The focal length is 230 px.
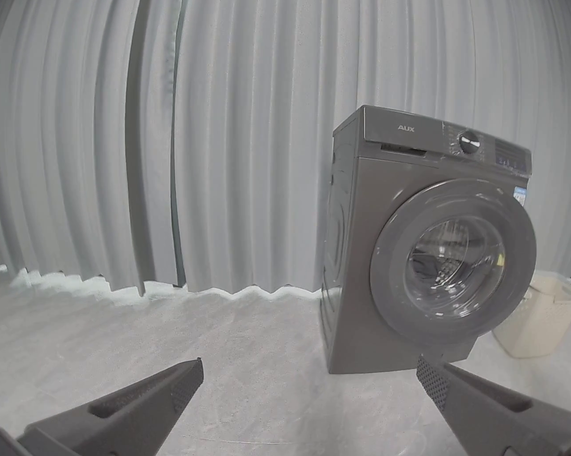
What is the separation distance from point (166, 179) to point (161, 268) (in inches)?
19.40

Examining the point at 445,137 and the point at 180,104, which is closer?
the point at 445,137

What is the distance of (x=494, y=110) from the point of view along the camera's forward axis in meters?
0.92

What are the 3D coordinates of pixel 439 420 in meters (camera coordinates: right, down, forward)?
(0.477, 0.604, 0.480)

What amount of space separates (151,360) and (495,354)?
4.860 feet

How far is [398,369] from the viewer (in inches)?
27.27

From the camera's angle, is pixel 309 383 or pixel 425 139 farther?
pixel 309 383

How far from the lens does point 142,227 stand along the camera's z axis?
1100mm

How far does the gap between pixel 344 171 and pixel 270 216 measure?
55.0 centimetres

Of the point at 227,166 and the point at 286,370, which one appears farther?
the point at 227,166

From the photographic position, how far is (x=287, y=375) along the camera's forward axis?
0.72 meters

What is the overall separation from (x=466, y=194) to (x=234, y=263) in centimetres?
105.4

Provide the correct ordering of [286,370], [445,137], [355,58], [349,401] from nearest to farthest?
[445,137] → [349,401] → [286,370] → [355,58]

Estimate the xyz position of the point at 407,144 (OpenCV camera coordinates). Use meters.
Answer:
(0.287, -0.205, 0.493)

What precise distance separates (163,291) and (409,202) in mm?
1324

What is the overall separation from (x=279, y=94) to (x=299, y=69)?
6.21 inches

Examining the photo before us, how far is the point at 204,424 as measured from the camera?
517 mm

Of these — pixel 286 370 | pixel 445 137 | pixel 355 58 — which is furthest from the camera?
pixel 355 58

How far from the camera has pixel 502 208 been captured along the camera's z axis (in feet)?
1.41

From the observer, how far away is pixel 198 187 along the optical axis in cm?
110.6

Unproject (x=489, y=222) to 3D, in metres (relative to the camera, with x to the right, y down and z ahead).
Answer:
(0.523, -0.024, 0.462)

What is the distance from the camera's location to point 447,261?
685 mm

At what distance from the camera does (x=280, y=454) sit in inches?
17.37
